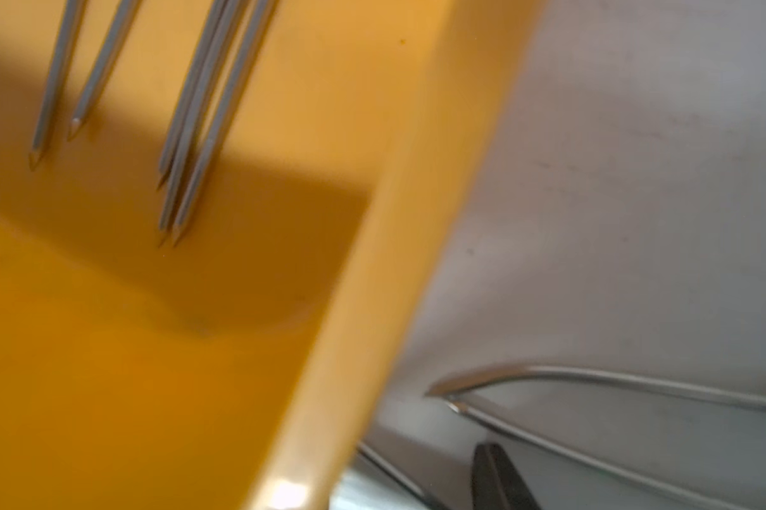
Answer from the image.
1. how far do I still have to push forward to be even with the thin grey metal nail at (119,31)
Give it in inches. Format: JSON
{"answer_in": 1.8}
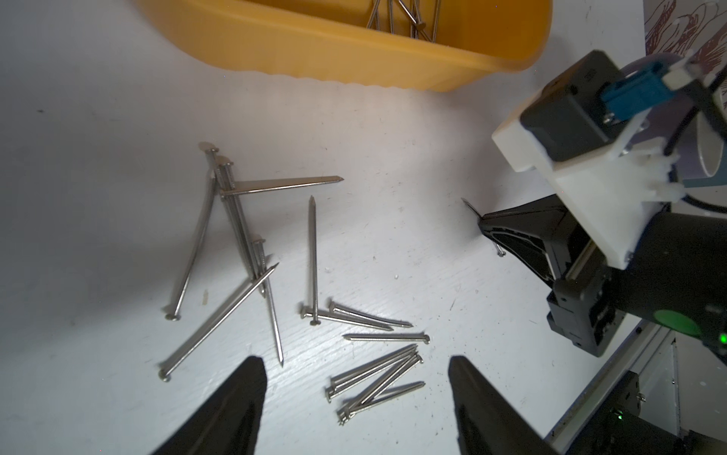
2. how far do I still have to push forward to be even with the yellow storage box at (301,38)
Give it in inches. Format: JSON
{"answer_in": 2.3}
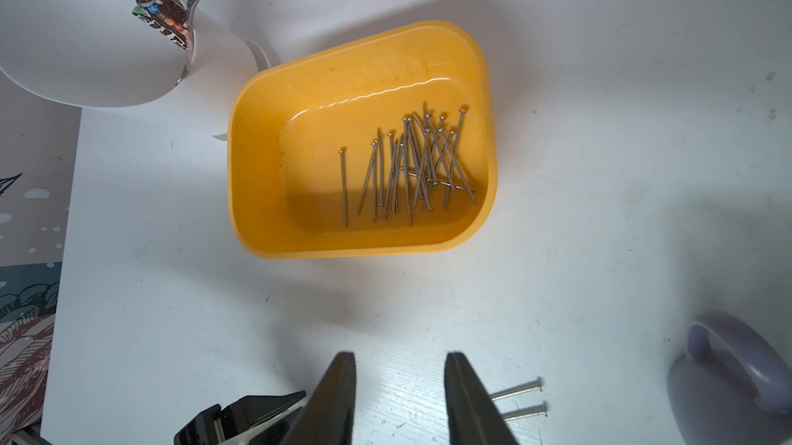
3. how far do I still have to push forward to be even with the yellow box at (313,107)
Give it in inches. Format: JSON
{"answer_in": 10.6}
